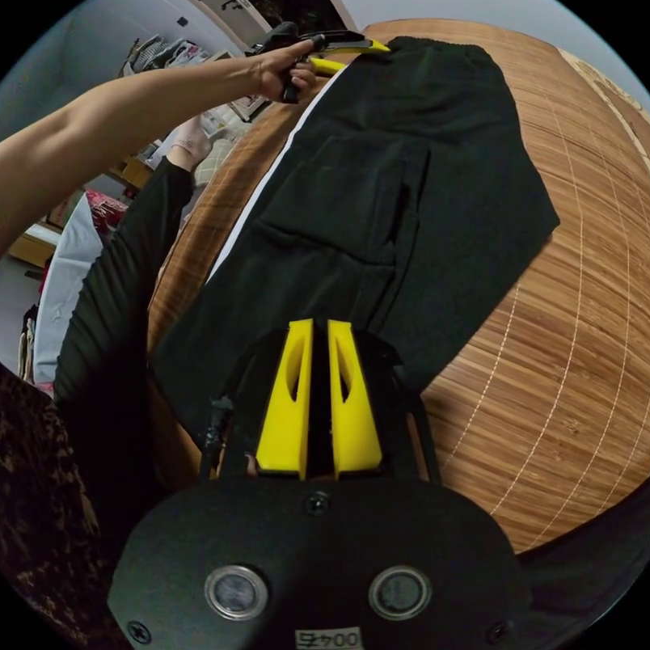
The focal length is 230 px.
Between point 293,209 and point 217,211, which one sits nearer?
point 293,209

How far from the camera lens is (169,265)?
38.5 cm

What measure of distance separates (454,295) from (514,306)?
6.0 cm

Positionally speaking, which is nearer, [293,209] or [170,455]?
[293,209]

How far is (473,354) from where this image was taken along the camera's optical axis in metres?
0.16

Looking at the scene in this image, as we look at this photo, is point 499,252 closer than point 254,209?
Yes

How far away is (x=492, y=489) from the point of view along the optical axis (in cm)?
12.6

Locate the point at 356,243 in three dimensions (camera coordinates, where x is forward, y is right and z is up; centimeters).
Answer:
(18.7, 2.6, 6.9)

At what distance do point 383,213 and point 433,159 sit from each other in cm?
9.4

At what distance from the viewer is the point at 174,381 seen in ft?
0.77

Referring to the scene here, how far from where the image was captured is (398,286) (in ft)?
0.58

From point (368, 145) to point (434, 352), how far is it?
9.01 inches

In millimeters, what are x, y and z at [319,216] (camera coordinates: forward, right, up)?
(205, -5, 104)

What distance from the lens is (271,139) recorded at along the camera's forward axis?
35.1 cm

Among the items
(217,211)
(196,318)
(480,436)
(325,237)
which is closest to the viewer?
(480,436)

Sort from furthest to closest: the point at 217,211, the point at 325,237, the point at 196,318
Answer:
the point at 217,211
the point at 196,318
the point at 325,237

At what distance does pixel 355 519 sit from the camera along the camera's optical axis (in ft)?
0.13

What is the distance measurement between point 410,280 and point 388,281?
19 millimetres

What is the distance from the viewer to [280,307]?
0.21 m

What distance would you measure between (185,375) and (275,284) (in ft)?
0.49

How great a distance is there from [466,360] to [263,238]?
9.03 inches

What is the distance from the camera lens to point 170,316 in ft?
1.13

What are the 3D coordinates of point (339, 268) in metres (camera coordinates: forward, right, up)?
(0.193, 0.013, 0.049)
